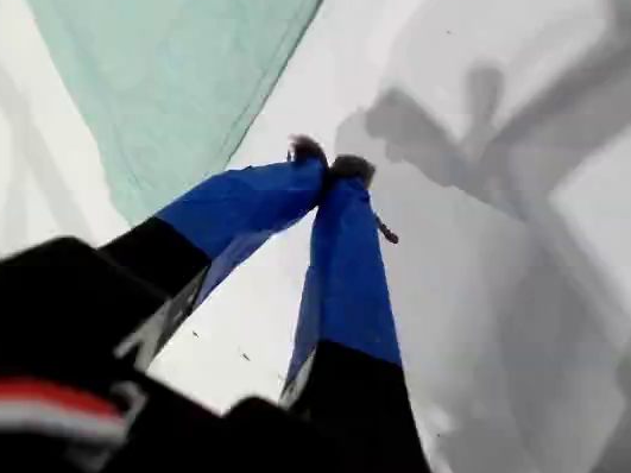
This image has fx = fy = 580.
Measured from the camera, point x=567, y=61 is 127 mm away.
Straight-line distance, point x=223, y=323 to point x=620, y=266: 153 mm.
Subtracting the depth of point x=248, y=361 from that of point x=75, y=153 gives 56 mm.
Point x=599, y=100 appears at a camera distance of 124 mm.
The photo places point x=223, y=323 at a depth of 236 mm.
